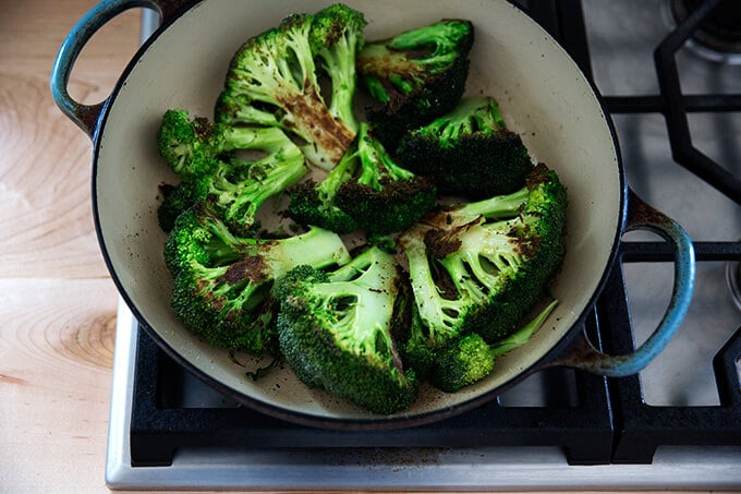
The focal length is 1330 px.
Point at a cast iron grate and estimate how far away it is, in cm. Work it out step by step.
Location: (267, 431)
Edge pixels: (133, 418), (610, 428)
Apparent size = √((610 - 133)² + (428 - 418)²) = 477 px
Actual size ≈ 27.6 cm
Distance from the camera = focal length × actual size / apparent size = 1330 × 27.6 / 477 = 77.0 cm
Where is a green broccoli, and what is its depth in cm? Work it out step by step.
Location: (486, 260)
Edge pixels: (405, 351), (562, 185)
Apparent size = √((562 - 405)² + (351 - 185)²) = 228 px
Actual size ≈ 13.5 cm
Distance from the camera = focal length × actual size / apparent size = 1330 × 13.5 / 228 = 78.8 cm
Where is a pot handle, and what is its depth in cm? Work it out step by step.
Location: (672, 313)
Edge pixels: (609, 376), (677, 224)
Apparent size = √((677 - 609)² + (376 - 224)²) = 167 px
Actual size ≈ 9.1 cm
Distance from the camera = focal length × actual size / apparent size = 1330 × 9.1 / 167 = 72.5 cm
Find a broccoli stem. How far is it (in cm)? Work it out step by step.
Location: (362, 301)
Edge pixels: (354, 258), (368, 354)
Apparent size = √((368 - 354)² + (354 - 258)²) = 97 px
Actual size ≈ 5.6 cm
Distance from the camera = focal length × actual size / apparent size = 1330 × 5.6 / 97 = 76.8 cm
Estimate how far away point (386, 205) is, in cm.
79.9
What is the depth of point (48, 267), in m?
0.850
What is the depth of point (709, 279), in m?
0.841
